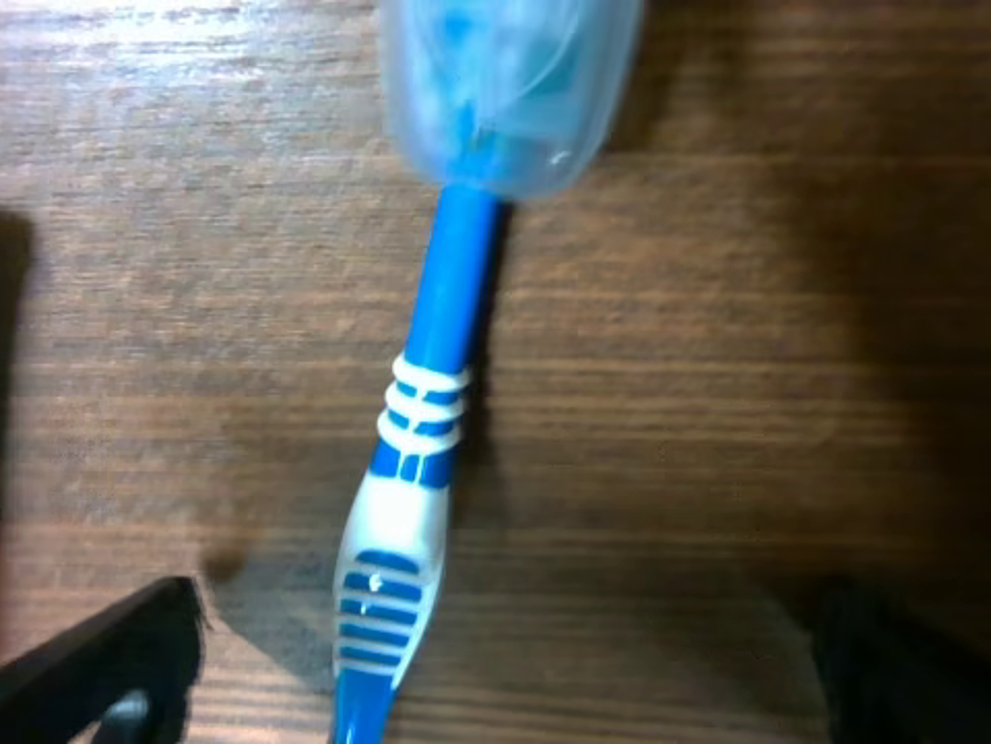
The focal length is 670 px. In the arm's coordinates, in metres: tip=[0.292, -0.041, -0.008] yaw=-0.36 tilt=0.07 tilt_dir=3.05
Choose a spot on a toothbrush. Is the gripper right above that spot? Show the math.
Toothbrush: at (395, 536)
Going straight down, the gripper lands at: (508, 588)
Offset right in the picture ≈ -0.013 m
Offset up in the picture ≈ 0.020 m
Picture right, in the arm's axes = (cos(yaw), sin(yaw)) = (cos(-0.36), sin(-0.36)) = (0.936, -0.352)
Picture up, in the arm's axes = (-sin(yaw), cos(yaw)) = (0.352, 0.936)
Move = offset right × picture right + offset up × picture up = -0.013 × (0.936, -0.352) + 0.020 × (0.352, 0.936) = (-0.005, 0.023) m
New position = tip + move = (0.292, -0.041) + (-0.005, 0.023) = (0.287, -0.018) m
Distance to move = √((-0.005)² + 0.023²) = 0.024 m
Lined up (within 0.02 m)? 0.024 ≥ 0.02, so no
